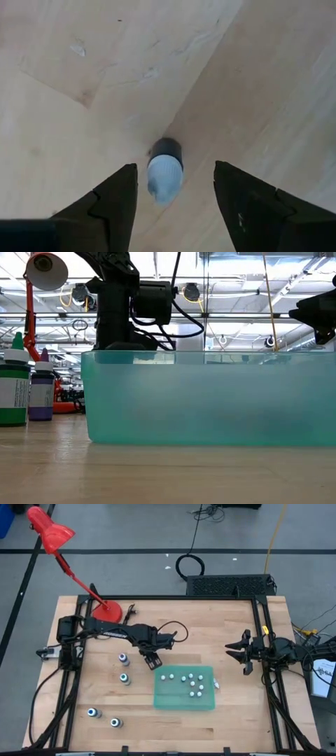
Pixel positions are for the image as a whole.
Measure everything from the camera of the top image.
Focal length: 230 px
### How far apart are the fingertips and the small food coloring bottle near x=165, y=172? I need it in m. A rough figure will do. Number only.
0.01

